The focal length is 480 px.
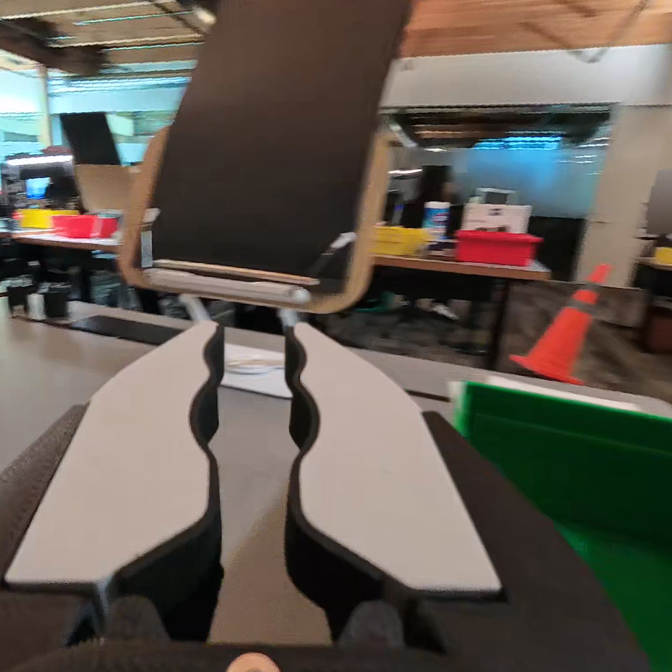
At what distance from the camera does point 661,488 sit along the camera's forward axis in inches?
15.87

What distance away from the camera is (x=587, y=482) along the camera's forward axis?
0.415m

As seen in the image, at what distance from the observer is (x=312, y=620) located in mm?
282

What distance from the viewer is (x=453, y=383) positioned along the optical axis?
73.2cm

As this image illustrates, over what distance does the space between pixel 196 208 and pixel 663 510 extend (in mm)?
556

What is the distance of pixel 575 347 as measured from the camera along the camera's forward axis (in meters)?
3.100

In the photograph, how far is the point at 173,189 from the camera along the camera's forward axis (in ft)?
2.019

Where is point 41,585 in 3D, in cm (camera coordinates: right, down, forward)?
(-3.9, 3.3, 5.6)

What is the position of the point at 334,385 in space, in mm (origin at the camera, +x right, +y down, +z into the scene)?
(-2, 11, 105)

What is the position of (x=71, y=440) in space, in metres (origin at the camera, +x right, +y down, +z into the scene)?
(-0.049, 0.019, 0.079)

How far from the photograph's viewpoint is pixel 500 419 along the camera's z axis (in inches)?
16.57

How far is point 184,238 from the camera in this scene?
594 millimetres

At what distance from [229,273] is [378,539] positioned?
530 millimetres

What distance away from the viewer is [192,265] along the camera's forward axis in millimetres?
579
